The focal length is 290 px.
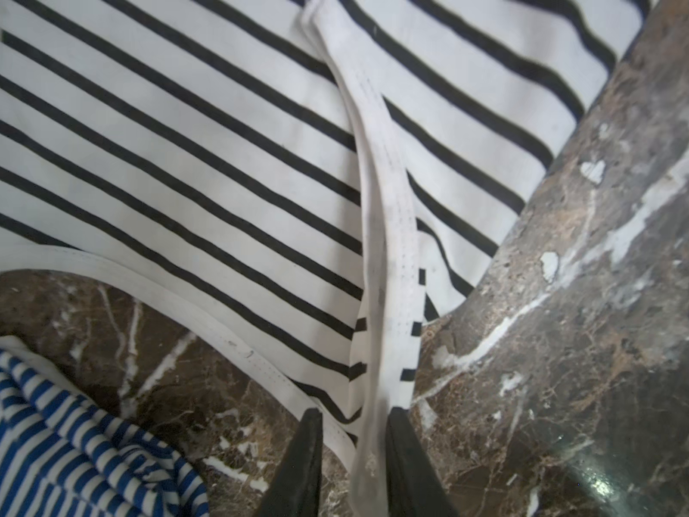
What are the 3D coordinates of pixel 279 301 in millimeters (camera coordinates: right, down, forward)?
(-31, 19, 140)

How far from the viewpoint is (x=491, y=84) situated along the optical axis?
0.110 meters

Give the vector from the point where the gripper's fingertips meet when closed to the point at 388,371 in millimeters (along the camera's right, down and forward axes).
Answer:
(13, -12, 10)

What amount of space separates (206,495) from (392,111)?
21.2cm

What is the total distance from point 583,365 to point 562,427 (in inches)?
1.20

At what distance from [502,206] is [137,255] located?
173mm

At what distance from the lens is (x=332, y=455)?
0.152 metres

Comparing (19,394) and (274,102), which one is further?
(19,394)

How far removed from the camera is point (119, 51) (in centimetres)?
13.1

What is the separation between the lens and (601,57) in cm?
10.4

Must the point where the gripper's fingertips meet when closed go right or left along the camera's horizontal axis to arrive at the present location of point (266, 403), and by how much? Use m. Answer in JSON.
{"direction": "left", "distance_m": 0.044}

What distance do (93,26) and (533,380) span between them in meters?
0.248

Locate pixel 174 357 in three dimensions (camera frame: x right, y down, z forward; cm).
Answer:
(-9.0, 4.9, 15.5)

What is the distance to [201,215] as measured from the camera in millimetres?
139

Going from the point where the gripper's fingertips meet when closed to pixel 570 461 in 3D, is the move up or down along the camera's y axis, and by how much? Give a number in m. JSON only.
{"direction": "down", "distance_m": 0.041}

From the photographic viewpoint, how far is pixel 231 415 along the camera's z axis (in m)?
0.156

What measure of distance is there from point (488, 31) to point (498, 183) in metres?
0.053

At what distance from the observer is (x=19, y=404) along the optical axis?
14.9 centimetres

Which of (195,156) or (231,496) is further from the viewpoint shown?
(231,496)

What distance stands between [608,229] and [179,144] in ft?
0.625

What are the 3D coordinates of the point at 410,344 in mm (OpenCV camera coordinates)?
(25, 30, 109)

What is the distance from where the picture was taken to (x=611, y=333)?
12.4 cm

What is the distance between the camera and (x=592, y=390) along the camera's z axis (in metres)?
0.129

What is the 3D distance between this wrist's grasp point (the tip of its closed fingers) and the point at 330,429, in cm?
5.8
